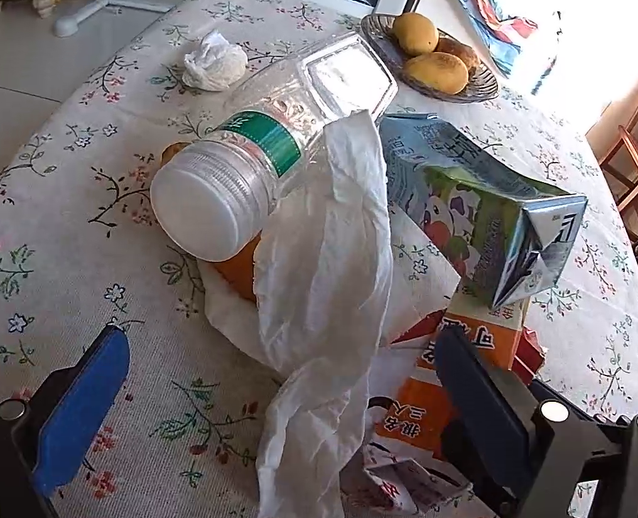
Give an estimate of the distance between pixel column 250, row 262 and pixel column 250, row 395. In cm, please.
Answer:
about 5.2 centimeters
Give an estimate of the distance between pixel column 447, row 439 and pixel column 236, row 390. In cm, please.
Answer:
about 8.0 centimeters
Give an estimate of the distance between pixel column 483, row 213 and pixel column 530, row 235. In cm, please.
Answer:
about 2.0 centimeters
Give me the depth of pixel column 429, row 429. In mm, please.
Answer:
about 117 millimeters
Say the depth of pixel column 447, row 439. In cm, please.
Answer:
about 11.2 centimeters
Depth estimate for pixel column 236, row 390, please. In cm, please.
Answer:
about 14.3 centimeters
